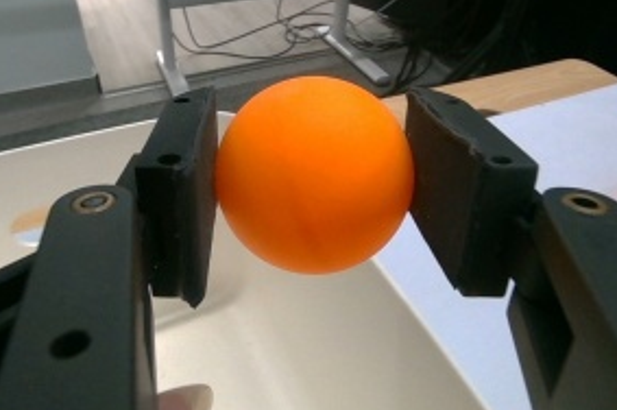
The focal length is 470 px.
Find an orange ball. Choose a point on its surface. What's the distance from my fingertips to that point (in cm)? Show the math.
Where the fingertips would meet: at (301, 147), depth ≈ 10.8 cm
Orange ball: at (315, 162), depth ≈ 9.6 cm
Ahead = object depth - fingertip depth = 9.6 - 10.8 = -1.2 cm
Right of the fingertips ≈ 0.2 cm
Down from the fingertips ≈ 0.4 cm
Total distance = √(ahead² + right² + down²) = √((-1.2)² + 0.2² + 0.4²) = 1.3 cm
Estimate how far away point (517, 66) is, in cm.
161.4
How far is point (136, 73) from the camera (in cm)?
196.0
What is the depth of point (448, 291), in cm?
34.7
